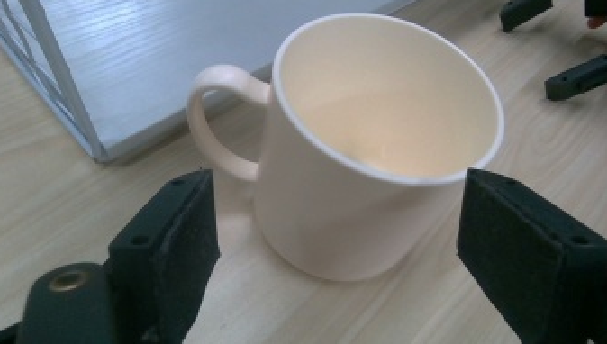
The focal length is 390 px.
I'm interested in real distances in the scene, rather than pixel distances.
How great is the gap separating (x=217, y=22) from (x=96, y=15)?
0.242 feet

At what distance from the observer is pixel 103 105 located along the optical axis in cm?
20.2

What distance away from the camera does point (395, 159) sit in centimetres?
20.0

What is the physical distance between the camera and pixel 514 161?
0.253 metres

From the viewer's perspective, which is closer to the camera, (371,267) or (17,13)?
(371,267)

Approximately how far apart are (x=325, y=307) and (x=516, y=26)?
29.6 cm

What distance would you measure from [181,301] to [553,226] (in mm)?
71

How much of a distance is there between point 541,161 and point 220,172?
207 mm

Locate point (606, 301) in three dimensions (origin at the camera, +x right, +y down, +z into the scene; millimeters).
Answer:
(51, 22, 66)

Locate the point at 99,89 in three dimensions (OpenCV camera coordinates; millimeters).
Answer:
(-110, -45, 207)

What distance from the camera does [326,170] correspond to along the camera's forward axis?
0.408ft

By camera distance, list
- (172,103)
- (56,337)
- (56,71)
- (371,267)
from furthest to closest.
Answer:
(172,103) > (371,267) > (56,71) > (56,337)

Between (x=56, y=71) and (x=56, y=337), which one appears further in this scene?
(x=56, y=71)

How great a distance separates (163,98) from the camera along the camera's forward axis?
212mm

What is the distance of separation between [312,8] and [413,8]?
104mm

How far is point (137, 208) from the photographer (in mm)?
190

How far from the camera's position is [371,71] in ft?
0.593

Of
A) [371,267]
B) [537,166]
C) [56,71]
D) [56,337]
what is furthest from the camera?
[537,166]

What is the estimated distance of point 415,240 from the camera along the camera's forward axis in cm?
16.7

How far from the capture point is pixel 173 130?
0.722 ft

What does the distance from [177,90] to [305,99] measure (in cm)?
8.1

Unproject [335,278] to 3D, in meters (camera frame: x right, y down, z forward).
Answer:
(0.015, 0.049, 0.180)

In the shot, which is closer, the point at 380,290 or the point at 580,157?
the point at 380,290
